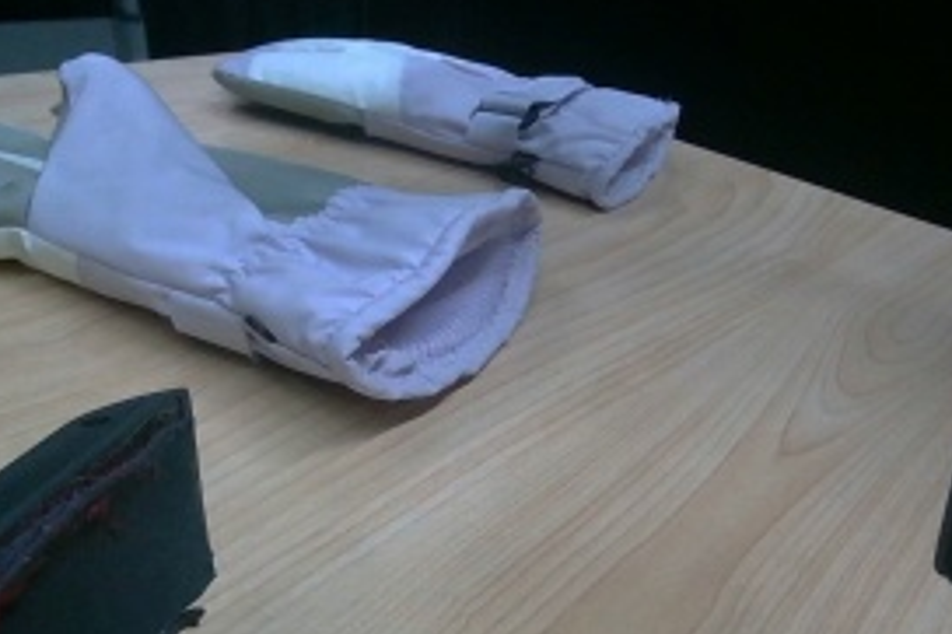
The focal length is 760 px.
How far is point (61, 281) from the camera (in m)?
0.253
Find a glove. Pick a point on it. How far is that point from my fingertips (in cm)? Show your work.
Where the fingertips would meet: at (565, 446), depth ~ 11.4 cm
Glove: at (568, 134), depth ~ 34.9 cm
Forward = object depth - fingertip depth = 34.9 - 11.4 = 23.5 cm
Right of the fingertips ~ 2.1 cm
Down from the fingertips ~ -12.8 cm
Straight-line distance = sqrt(forward**2 + right**2 + down**2) = sqrt(23.5**2 + 2.1**2 + (-12.8)**2) = 26.8 cm
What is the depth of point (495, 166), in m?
0.372
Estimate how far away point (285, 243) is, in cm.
21.4
